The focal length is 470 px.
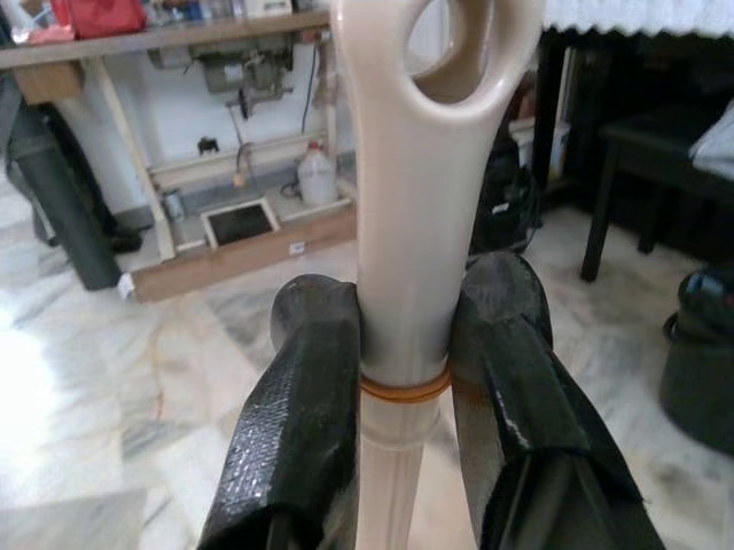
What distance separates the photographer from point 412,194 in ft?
0.239

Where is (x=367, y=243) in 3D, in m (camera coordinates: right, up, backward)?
(0.000, 0.005, -0.083)

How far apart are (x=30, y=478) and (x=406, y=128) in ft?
4.100

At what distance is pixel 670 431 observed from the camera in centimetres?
94.5

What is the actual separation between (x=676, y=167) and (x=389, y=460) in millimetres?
1131

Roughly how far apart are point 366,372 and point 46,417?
1.319m

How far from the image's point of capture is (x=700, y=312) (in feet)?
2.820

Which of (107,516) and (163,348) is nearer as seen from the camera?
(107,516)

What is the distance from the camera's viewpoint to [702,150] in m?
0.920

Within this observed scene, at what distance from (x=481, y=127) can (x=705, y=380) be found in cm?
100.9

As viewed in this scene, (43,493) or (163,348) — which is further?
(163,348)

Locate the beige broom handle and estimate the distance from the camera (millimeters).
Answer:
(420, 172), 70 millimeters

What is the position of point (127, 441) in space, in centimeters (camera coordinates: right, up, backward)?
(-53.8, -37.8, -103.9)

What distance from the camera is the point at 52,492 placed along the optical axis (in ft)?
3.130

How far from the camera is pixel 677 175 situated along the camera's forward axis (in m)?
1.006

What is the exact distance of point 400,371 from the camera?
96mm

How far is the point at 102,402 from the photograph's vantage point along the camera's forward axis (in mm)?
1138

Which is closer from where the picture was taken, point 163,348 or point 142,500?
point 142,500
